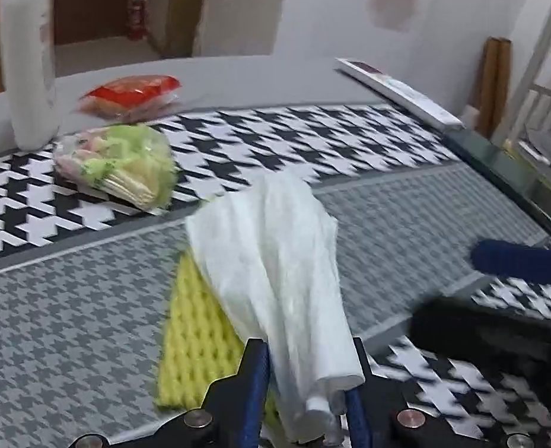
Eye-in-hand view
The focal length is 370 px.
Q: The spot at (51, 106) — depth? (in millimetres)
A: 238
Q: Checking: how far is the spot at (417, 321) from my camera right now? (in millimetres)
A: 98
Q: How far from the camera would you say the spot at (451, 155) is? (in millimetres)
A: 344
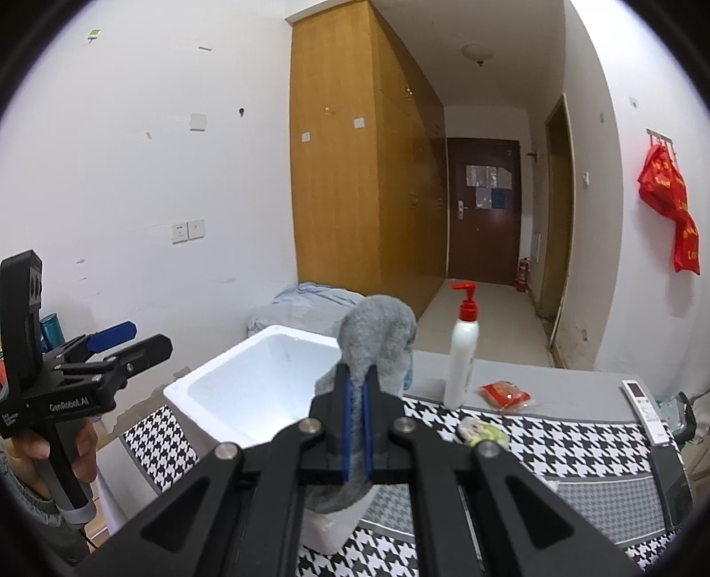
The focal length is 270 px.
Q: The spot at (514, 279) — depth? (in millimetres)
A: 3397
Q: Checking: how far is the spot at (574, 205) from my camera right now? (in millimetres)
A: 1392
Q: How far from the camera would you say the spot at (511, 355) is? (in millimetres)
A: 1838
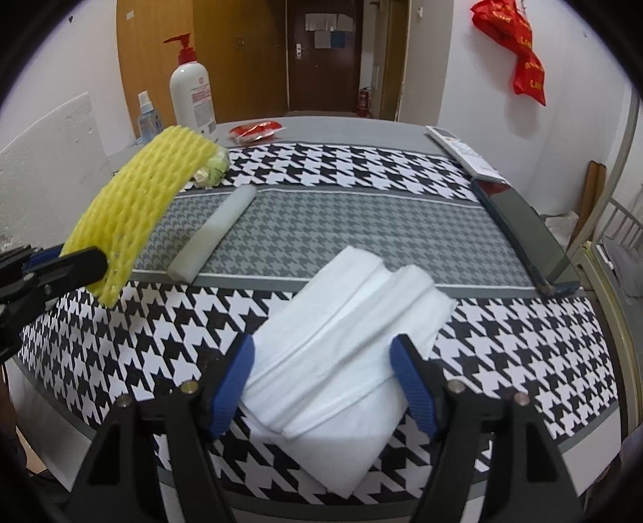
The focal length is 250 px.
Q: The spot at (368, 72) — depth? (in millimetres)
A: 2616
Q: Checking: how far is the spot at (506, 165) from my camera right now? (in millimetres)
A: 1052
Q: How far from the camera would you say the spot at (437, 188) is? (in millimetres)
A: 238
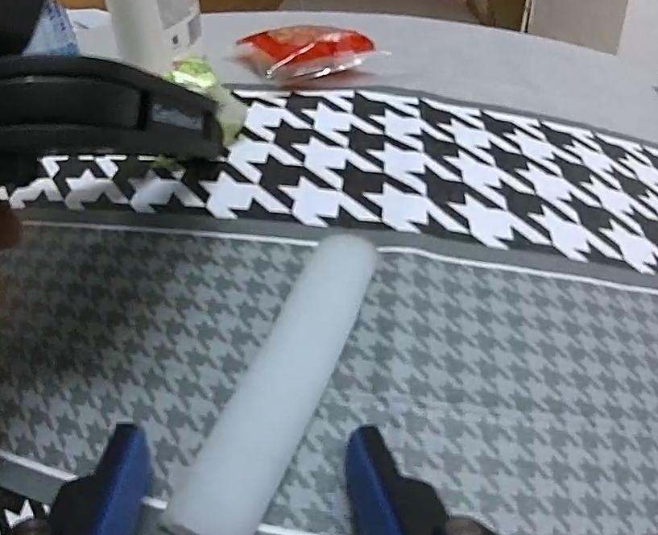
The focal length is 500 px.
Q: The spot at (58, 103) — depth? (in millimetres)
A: 80
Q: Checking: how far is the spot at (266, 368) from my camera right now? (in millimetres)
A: 136
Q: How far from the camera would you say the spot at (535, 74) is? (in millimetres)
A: 314
